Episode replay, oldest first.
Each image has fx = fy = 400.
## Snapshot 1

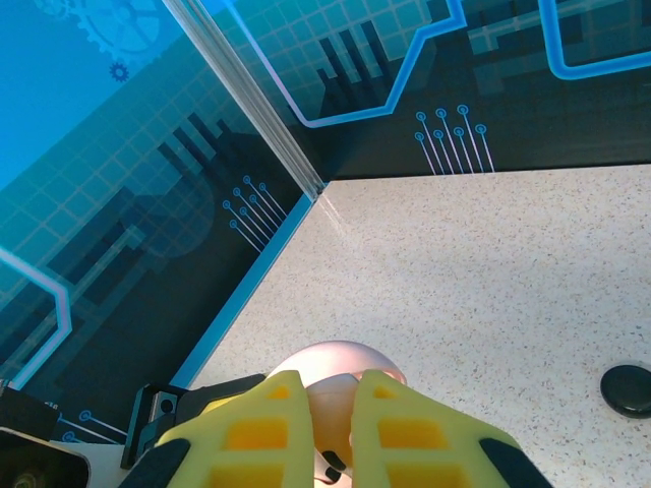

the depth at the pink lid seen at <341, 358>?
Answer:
116 mm
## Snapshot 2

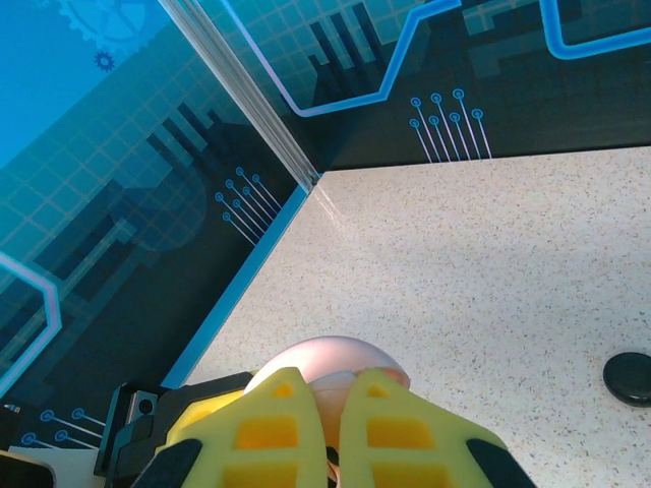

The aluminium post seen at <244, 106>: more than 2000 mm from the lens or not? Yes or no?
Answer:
no
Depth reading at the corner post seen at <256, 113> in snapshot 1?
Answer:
835 mm
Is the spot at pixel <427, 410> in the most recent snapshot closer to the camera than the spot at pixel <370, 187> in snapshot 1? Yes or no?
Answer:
yes
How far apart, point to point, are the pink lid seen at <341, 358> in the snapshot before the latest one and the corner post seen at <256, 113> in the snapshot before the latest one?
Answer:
800 mm
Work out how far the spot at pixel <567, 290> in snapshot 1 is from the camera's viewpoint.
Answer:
475 mm
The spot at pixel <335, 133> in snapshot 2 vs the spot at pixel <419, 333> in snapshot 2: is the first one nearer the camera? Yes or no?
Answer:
no
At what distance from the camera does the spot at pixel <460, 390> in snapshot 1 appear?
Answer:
461 mm
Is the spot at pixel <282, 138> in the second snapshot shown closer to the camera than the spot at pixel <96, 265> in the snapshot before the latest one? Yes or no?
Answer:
no
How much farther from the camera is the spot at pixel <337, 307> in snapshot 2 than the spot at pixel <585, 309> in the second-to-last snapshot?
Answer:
171 mm
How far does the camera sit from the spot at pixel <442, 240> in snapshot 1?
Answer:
632 mm
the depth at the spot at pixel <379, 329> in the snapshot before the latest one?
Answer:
580 mm
